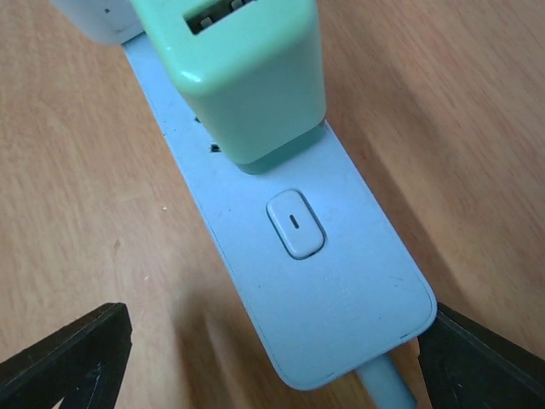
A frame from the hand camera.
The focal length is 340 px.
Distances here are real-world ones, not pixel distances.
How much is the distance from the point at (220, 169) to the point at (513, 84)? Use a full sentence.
A straight line from the point at (220, 169) to the point at (513, 84) would be 4.2 inches long.

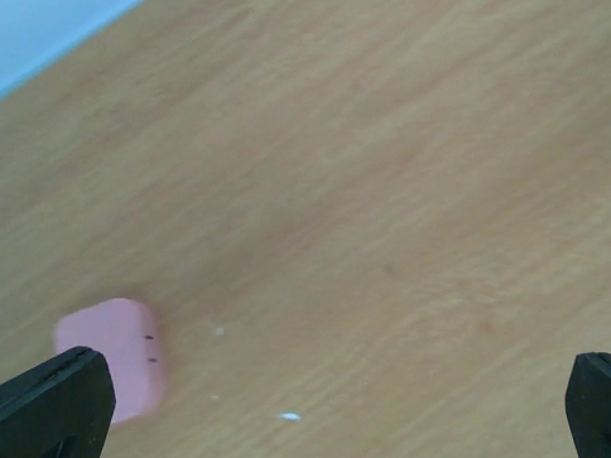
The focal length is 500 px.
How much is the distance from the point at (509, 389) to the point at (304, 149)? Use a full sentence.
A straight line from the point at (509, 389) to the point at (304, 149) would be 6.7 inches long.

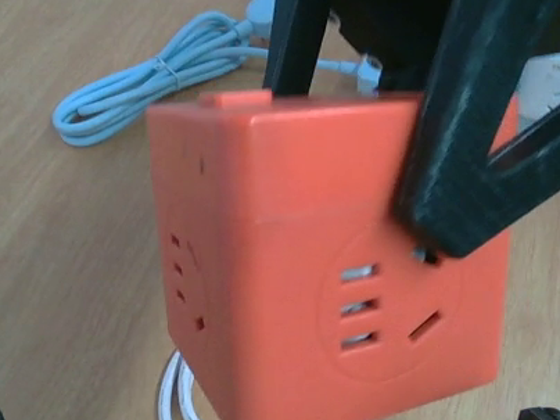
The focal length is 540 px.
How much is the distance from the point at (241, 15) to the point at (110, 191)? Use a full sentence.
A straight line from the point at (241, 15) to the point at (110, 191) would be 8.5 inches long.

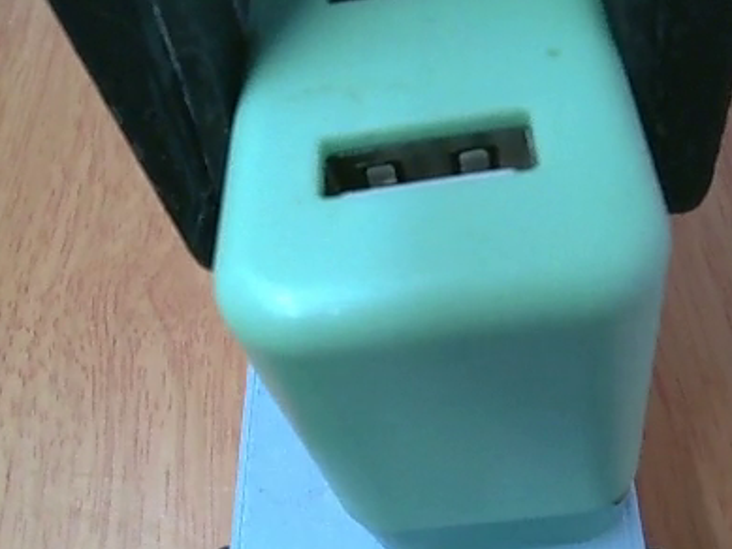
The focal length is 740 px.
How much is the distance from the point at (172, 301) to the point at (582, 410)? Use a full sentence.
A straight line from the point at (172, 301) to the point at (582, 410) would be 4.0 inches long.

